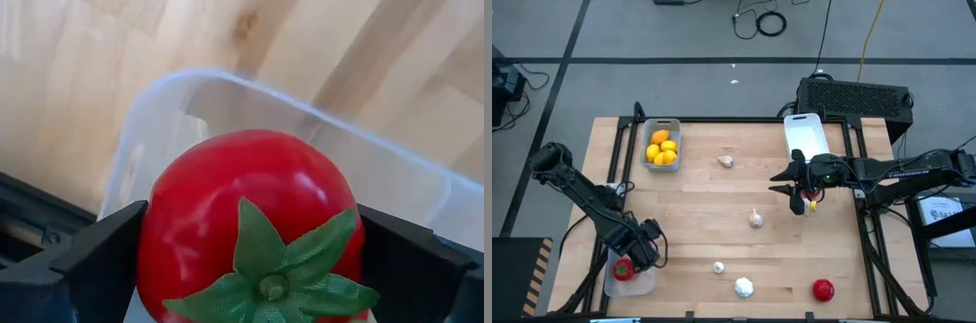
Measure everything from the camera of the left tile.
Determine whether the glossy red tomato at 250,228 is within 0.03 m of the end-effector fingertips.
no

